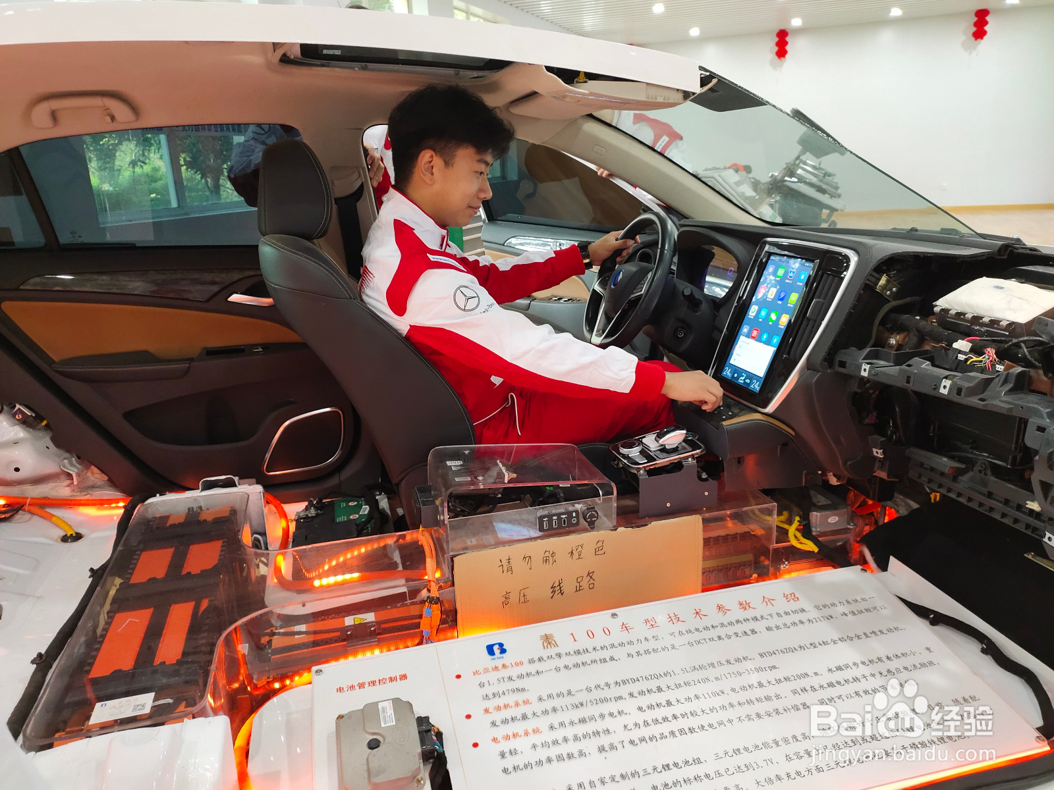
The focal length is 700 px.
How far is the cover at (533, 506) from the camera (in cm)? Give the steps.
Edge pixels: (437, 518), (615, 488)
True span ≈ 37.5 cm
Apparent span = sqrt((615 - 437)^2 + (518 - 488)^2) = 181 px
Distance = focal length * true span / apparent span = 700 * 37.5 / 181 = 145.0 cm
